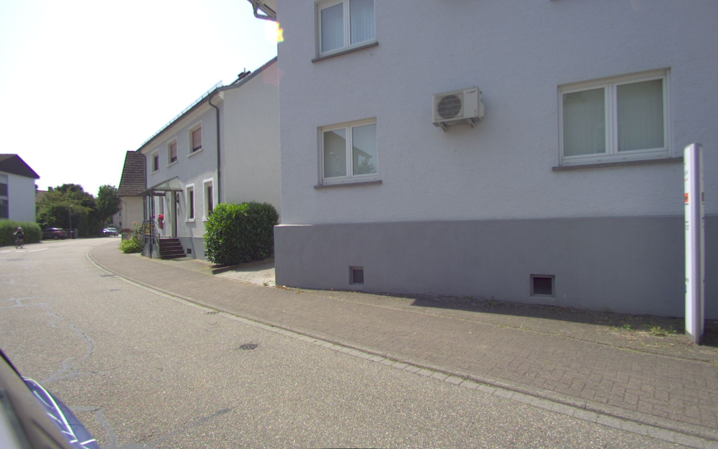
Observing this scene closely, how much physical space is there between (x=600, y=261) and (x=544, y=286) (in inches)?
36.3

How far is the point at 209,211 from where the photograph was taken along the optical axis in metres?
12.8

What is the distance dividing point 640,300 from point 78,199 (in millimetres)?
79987

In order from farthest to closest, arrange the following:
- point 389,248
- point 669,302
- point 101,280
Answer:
point 101,280, point 389,248, point 669,302

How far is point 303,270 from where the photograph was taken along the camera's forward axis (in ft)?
27.5

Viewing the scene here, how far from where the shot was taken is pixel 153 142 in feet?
65.6

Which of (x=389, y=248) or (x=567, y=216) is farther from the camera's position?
(x=389, y=248)

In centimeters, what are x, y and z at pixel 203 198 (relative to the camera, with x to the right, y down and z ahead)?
(-607, -97, 1514)

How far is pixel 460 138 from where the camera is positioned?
6860 millimetres

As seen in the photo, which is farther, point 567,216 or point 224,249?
point 224,249

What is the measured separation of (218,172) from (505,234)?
10737 mm

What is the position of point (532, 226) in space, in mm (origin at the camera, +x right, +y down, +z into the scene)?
(2972, 53, 6186)

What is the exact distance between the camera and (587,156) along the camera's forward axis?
19.8 ft

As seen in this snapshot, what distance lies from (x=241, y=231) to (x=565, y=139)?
9.59m

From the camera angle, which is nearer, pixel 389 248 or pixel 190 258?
pixel 389 248

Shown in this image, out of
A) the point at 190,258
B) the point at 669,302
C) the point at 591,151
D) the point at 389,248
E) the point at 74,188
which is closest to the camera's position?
the point at 669,302

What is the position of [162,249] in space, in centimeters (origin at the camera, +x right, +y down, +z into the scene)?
(-859, 113, 1676)

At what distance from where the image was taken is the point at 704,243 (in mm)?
5149

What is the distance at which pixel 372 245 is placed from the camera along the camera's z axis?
757 cm

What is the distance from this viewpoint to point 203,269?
1231 cm

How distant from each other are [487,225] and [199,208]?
1257 cm

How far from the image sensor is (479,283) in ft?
21.6

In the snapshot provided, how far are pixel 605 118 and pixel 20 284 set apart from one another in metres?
14.4
